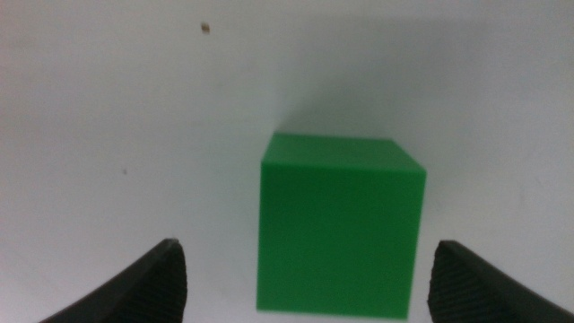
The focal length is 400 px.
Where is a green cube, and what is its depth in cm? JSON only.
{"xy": [341, 223], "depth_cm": 12.2}
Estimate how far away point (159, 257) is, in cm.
9.9
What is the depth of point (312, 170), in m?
0.12
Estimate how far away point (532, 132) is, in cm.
16.4
